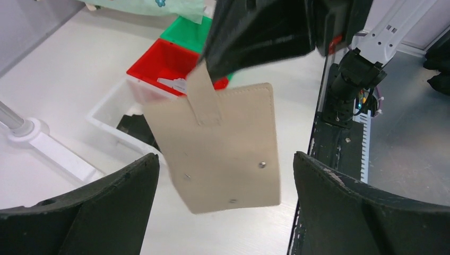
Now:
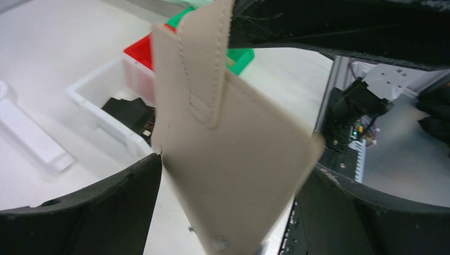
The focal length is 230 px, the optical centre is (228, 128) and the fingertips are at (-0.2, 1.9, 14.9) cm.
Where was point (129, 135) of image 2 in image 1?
[142, 146]
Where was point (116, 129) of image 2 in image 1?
[131, 143]
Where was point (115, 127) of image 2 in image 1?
[130, 142]
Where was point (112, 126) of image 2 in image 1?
[128, 142]
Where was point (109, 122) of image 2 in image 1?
[124, 139]
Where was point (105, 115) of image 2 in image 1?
[121, 133]
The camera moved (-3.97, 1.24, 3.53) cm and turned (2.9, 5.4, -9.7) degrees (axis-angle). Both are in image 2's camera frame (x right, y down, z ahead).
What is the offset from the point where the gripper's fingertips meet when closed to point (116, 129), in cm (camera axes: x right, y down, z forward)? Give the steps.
Match in image 1: (131, 143)
Lens distortion: small
Corrected for the turn = (131, 143) rotated by (-2.9, -5.4, 9.7) degrees = (102, 136)
Shift in x = 102 - 116 = -14 px
Pixels from centre = 102 - 228 = -126 px
Depth = (focal length × move right - pixels from centre × move ahead) / shift = (230 × (-3.97) - (-126) × 3.53) / (-14) = (-913.1 - (-444.78)) / (-14) = -468.32 / (-14) = 33.5 cm
Right of the camera = (x - centre x) × depth / focal length = (116 - 228) × 33.5 / 230 = -16.3 cm
Down from the camera = (y - centre y) × depth / focal length = (129 - 128) × 33.5 / 230 = 0.1 cm
Offset = (right, down, depth) - fingertips = (-16.3, 0.1, 33.5) - (-0.2, 1.9, 14.9) = (-16.1, -1.8, 18.6) cm
Would closing now pinch that exact spot? no
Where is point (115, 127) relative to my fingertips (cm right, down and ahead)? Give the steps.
Match in image 1: (130, 142)
Lens distortion: small
Corrected for the turn = (130, 142) rotated by (-2.9, -5.4, 9.7) degrees = (101, 135)
Shift in x = 101 - 115 = -14 px
Pixels from centre = 101 - 228 = -127 px
Depth = (focal length × move right - pixels from centre × move ahead) / shift = (230 × (-3.97) - (-127) × 3.53) / (-14) = (-913.1 - (-448.31)) / (-14) = -464.79 / (-14) = 33.2 cm
Right of the camera = (x - centre x) × depth / focal length = (115 - 228) × 33.2 / 230 = -16.3 cm
Down from the camera = (y - centre y) × depth / focal length = (127 - 128) × 33.2 / 230 = -0.1 cm
Offset = (right, down, depth) - fingertips = (-16.3, -0.1, 33.2) - (-0.2, 1.9, 14.9) = (-16.1, -2.0, 18.3) cm
Would closing now pinch that exact spot? no
